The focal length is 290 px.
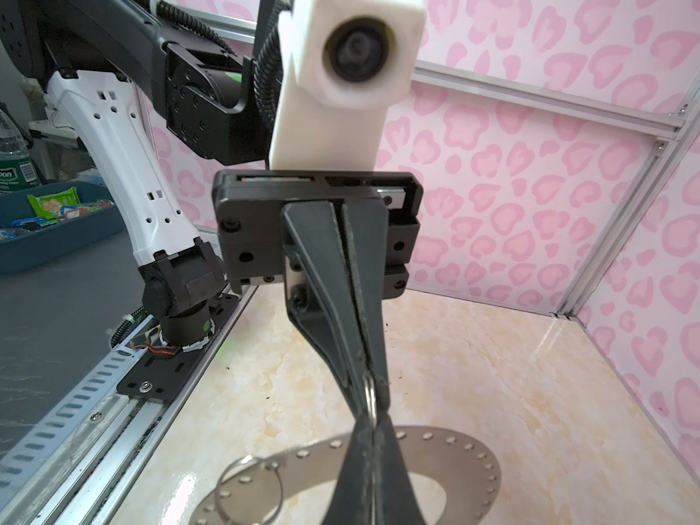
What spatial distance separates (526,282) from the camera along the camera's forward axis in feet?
2.305

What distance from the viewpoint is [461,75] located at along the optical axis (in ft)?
1.653

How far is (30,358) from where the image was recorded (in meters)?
0.414

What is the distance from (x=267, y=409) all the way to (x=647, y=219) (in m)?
0.772

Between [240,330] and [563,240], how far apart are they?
701 millimetres

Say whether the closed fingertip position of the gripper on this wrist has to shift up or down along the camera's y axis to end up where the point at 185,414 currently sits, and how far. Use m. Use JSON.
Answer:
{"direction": "down", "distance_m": 0.126}

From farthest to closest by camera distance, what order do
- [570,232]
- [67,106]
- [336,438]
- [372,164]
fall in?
[570,232] → [67,106] → [372,164] → [336,438]

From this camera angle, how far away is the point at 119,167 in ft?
1.110

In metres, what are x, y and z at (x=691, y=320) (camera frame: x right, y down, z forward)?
(0.563, 0.089, 0.441)

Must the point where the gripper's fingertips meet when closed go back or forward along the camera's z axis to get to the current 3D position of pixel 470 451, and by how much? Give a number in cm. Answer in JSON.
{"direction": "forward", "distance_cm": 2.1}

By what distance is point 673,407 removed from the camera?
17.47 inches

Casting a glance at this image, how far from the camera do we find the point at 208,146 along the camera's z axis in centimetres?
21.6

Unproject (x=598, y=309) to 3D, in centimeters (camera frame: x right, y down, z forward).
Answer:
(56.6, 10.0, 62.6)

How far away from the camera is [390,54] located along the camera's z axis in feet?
0.308

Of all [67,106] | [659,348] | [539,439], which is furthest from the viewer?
[659,348]

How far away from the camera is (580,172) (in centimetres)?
57.3

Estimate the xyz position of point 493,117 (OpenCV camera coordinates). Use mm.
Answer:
(284, -265, 557)

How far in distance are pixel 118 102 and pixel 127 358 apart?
1.010 feet

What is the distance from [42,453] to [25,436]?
32mm

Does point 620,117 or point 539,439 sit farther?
point 620,117

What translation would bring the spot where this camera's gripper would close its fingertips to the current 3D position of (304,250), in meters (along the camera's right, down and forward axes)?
(-0.023, -0.055, 0.020)

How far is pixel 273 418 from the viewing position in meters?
0.387

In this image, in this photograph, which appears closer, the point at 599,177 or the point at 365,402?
the point at 365,402

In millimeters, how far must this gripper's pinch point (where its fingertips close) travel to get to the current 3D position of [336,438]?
33

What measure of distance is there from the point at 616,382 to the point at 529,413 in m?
0.227

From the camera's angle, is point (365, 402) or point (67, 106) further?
point (67, 106)

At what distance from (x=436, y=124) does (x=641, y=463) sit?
612mm
